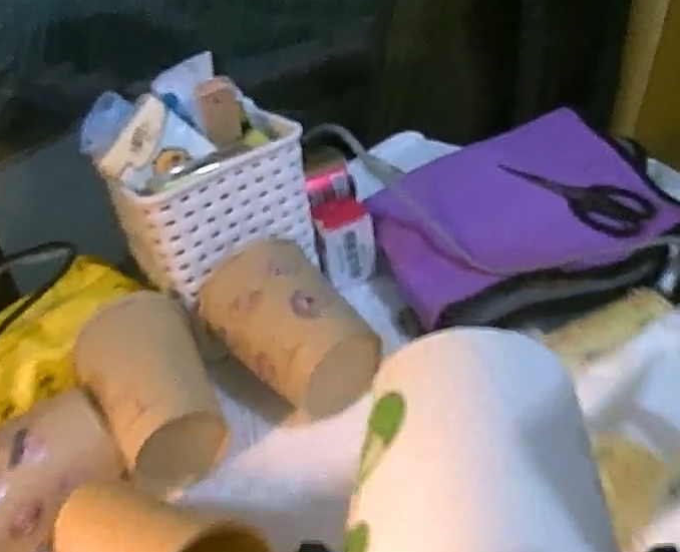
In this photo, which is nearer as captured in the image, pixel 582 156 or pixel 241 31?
pixel 582 156

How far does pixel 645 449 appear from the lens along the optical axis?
0.191 metres

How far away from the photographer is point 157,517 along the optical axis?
20.5 centimetres

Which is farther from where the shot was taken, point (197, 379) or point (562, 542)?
point (197, 379)

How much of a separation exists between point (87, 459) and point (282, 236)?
0.538 feet

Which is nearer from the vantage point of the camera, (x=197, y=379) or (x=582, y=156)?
(x=197, y=379)

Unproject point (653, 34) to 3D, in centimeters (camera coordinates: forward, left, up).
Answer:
(76.8, -42.4, 37.7)

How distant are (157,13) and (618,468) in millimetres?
461

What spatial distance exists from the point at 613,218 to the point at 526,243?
0.070 metres

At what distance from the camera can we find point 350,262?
0.392 metres

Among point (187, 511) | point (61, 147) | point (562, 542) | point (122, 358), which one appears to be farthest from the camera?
point (61, 147)

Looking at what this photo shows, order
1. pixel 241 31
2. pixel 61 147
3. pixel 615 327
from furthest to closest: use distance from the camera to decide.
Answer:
pixel 241 31, pixel 61 147, pixel 615 327

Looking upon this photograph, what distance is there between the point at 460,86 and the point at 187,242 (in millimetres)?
762

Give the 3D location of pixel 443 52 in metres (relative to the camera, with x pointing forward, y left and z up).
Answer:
(0.914, -0.144, 0.355)

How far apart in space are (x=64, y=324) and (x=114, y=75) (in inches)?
8.64

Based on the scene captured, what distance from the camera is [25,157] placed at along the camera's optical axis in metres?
0.391

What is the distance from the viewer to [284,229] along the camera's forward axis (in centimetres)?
35.7

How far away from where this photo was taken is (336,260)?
38.7 centimetres

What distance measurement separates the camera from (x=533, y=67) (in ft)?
2.887

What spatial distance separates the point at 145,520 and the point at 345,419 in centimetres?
13.1

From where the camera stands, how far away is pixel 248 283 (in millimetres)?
313

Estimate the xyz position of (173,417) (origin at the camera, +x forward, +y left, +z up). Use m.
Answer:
(0.263, 0.076, -0.059)

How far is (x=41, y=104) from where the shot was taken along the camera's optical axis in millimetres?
390
